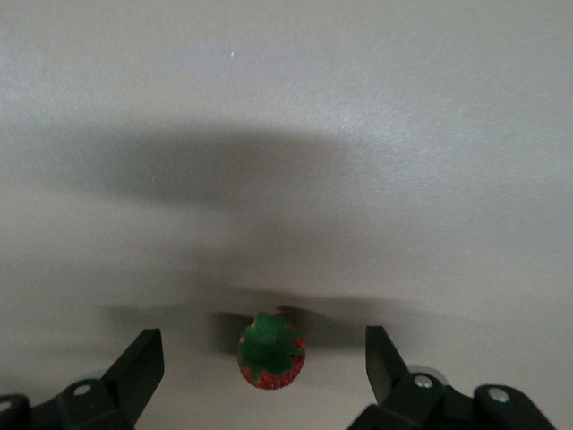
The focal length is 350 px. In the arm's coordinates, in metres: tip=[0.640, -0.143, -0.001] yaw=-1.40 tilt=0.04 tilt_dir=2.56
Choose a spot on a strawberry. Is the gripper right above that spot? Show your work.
Strawberry: at (271, 345)
Where the gripper would land: (265, 342)
Gap right in the image ~ 0.004 m
Gap up in the image ~ 0.006 m
Image right, in the arm's axes = (cos(yaw), sin(yaw)) = (cos(-1.40), sin(-1.40)) = (0.170, -0.985)
Image up, in the arm's axes = (-sin(yaw), cos(yaw)) = (0.985, 0.170)
Move = gap right * image right + gap up * image up = 0.004 * (0.170, -0.985) + 0.006 * (0.985, 0.170) = (0.007, -0.003) m
Goal = tip + move = (0.640, -0.143) + (0.007, -0.003) = (0.647, -0.146) m
Distance to move = sqrt(0.007**2 + (-0.003)**2) = 0.008 m
Lined up (within 0.02 m)? 0.008 < 0.02, so yes
